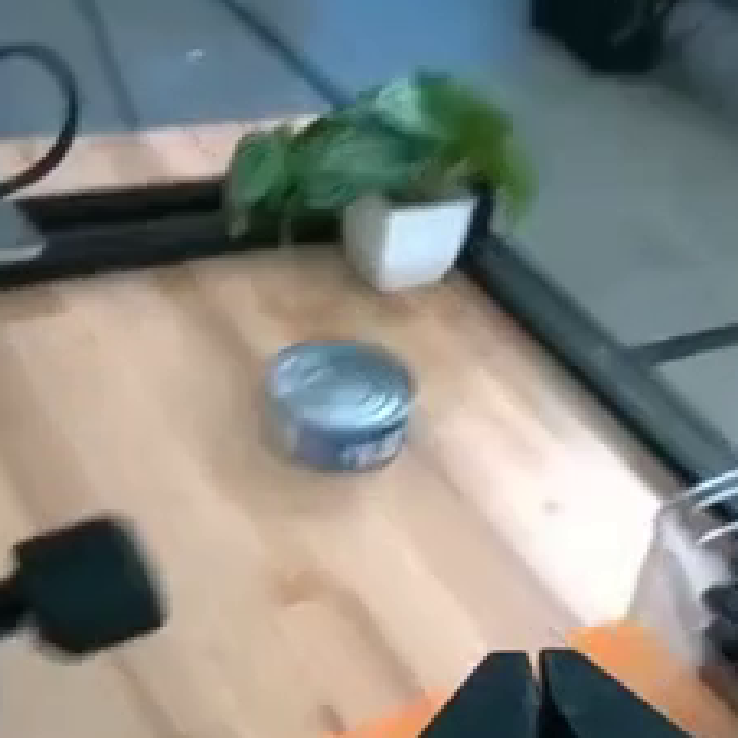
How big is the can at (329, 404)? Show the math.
Actual span ≈ 7.6 cm
Opposite edges: (272, 404), (409, 404)
Apparent span = 409 - 272 = 137 px
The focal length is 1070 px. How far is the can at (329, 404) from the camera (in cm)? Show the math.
Distance from the camera = focal length · actual span / apparent span = 1070 · 7.6 / 137 = 59.4 cm
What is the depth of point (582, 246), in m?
2.672
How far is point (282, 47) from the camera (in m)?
3.173
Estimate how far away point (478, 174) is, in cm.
71.1
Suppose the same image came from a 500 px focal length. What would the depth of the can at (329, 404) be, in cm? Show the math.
Distance from the camera = focal length · actual span / apparent span = 500 · 7.6 / 137 = 27.7 cm
